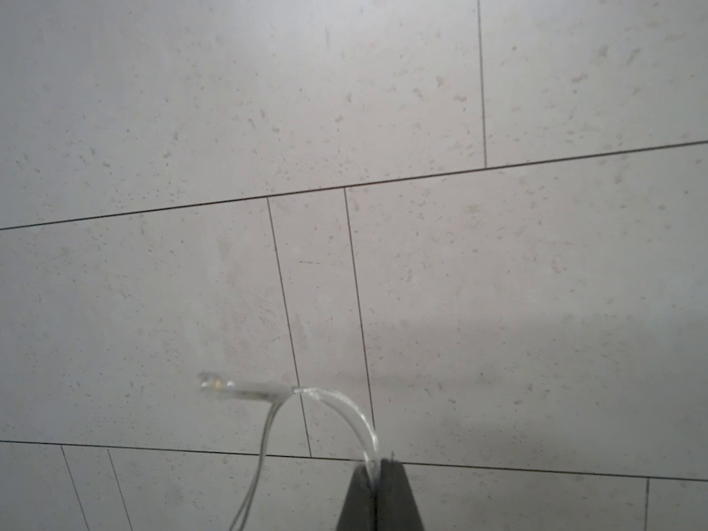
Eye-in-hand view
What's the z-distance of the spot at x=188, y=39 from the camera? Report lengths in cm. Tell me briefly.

From the viewpoint of this photo, the spot at x=188, y=39 is 16.6 centimetres away.

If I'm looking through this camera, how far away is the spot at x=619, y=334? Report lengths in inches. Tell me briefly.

Seen from the camera, the spot at x=619, y=334 lies at a depth of 5.8 inches.

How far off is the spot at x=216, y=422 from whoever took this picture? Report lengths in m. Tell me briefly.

From the lens, the spot at x=216, y=422 is about 0.210 metres away.

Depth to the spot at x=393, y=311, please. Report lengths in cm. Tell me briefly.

The distance between the lens and the spot at x=393, y=311 is 17.1 centimetres.

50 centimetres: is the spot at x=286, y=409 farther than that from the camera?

no

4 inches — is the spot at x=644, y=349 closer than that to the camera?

no

